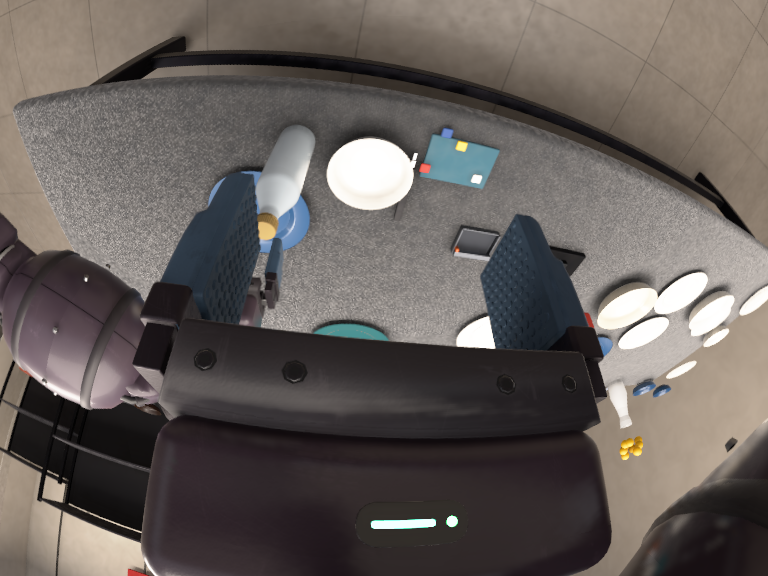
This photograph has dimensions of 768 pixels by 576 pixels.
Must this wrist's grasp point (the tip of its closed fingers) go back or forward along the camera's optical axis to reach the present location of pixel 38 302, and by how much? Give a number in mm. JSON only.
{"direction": "forward", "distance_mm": 40}

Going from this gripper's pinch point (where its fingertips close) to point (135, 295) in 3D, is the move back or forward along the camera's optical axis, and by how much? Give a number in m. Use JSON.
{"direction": "forward", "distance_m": 0.119}

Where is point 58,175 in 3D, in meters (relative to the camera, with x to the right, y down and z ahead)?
(-0.844, -0.292, 0.581)

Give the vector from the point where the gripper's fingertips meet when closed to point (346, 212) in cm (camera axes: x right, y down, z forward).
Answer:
(-8.2, -14.4, 62.0)

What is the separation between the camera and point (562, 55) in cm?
104.4

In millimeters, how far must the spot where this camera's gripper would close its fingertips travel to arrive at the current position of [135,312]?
237

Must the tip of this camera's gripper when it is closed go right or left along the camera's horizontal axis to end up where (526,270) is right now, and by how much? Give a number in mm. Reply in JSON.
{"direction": "right", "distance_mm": 49}

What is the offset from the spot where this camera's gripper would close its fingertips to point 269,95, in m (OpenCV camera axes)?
(-0.202, -0.319, 0.396)

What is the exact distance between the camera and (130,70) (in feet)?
2.334

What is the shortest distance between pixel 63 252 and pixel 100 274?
0.144 ft

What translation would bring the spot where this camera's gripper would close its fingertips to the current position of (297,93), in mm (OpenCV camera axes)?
(-151, -318, 398)

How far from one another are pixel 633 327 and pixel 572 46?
118.1 centimetres

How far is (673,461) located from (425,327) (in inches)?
160.56

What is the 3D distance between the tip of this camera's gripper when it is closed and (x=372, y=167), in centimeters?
56.3

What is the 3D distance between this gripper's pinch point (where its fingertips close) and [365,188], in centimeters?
58.2

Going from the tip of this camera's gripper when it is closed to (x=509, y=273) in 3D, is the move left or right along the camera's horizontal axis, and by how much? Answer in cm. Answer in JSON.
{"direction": "right", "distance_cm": 4.8}

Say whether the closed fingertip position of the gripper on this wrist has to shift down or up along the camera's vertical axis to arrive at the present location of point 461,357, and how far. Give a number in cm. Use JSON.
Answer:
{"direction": "down", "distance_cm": 3.7}

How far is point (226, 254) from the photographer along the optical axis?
9.2cm

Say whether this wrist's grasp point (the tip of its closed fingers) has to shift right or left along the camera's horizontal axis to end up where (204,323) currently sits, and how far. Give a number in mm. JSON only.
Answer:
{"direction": "left", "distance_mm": 36}

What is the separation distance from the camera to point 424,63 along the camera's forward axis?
44.53 inches
